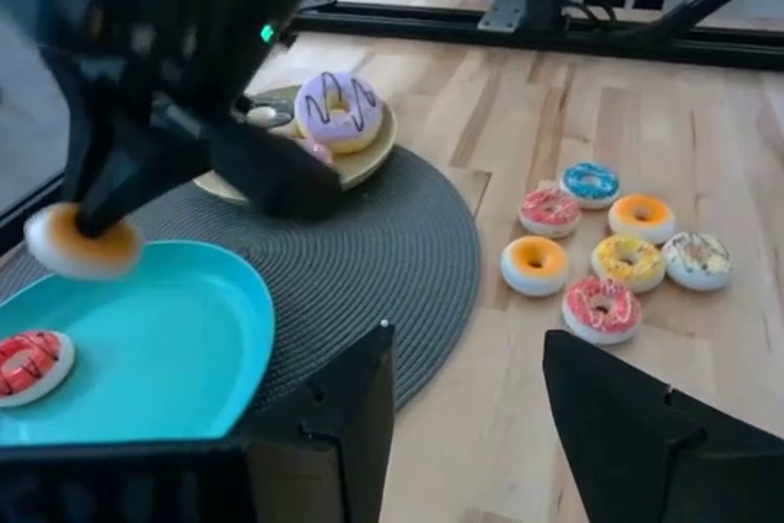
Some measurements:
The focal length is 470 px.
Based on the image, is the blue donut at (x=590, y=180) less than 100 mm across? Return a boolean.
Answer:
true
To get to the blue donut at (x=590, y=180), must the teal plate at (x=170, y=327) move right or left in the picture?
Answer:
right
From the camera's view, compared with the beige plate at (x=357, y=166), is the blue donut at (x=590, y=180) right or left?
Answer:
right
To be placed on the teal plate at (x=170, y=327), does the red donut at (x=550, y=212) have to go down or up in the frame?
Answer:
down
Which direction, right or left, gets the teal plate at (x=170, y=327) over to the red donut at (x=550, y=212)?
Answer:
right
When the blue donut at (x=590, y=180) is moved to the teal plate at (x=170, y=327), is the motion up or down in the image?
Answer:
down
In this photo, which way must the beige plate at (x=357, y=166) travel vertically to reach the teal plate at (x=170, y=327): up or down?
Answer:
down
